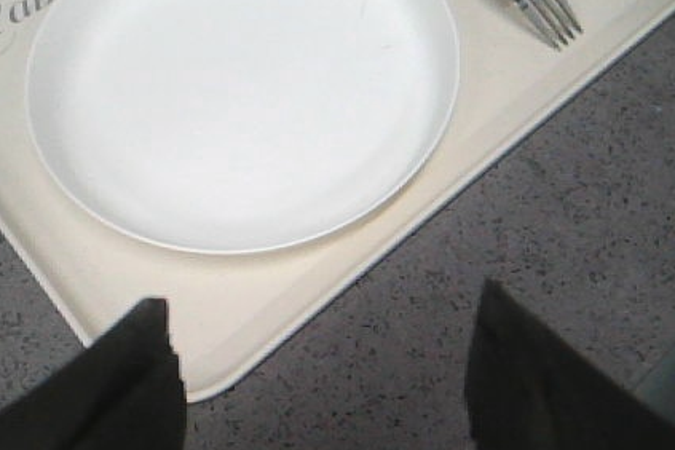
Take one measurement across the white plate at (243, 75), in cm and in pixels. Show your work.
Real size ≈ 18.2 cm
Edges: (27, 78), (457, 78)
Size in the image = 457 − 27 = 430 px
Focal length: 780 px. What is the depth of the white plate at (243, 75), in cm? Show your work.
Depth = focal length × real size ÷ size in the image = 780 × 18.2 ÷ 430 = 33.0 cm
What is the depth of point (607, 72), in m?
0.345
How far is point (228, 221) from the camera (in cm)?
31.4
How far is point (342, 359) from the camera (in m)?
0.287
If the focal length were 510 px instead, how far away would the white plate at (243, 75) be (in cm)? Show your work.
Depth = focal length × real size ÷ size in the image = 510 × 18.2 ÷ 430 = 21.6 cm
